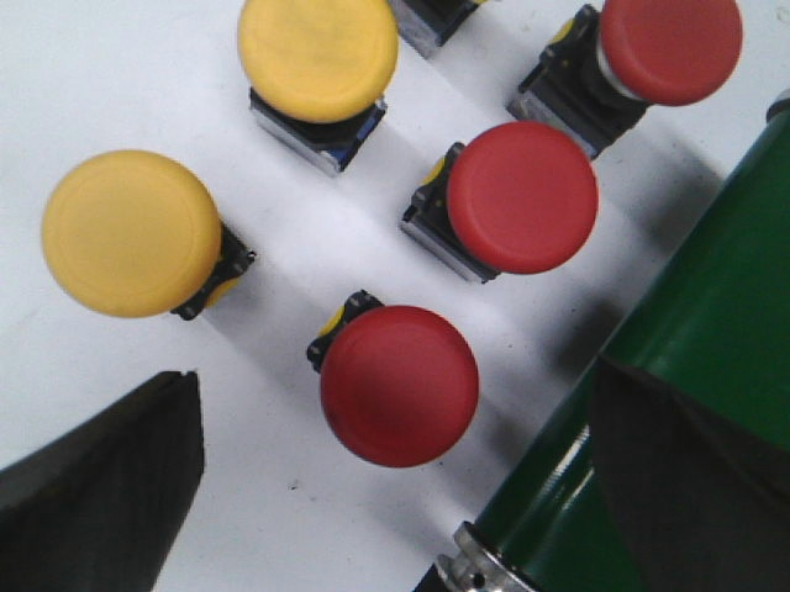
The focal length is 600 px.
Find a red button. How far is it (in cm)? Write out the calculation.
Location: (399, 370)
Opposite edges: (399, 306), (399, 466)
Size in pixels = 466 - 306 = 160 px
Actual size ≈ 3.8 cm
Distance = focal length · actual size / size in pixels = 600 · 3.8 / 160 = 14.2 cm
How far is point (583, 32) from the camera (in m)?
0.185
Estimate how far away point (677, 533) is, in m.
0.085
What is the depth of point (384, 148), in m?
0.221
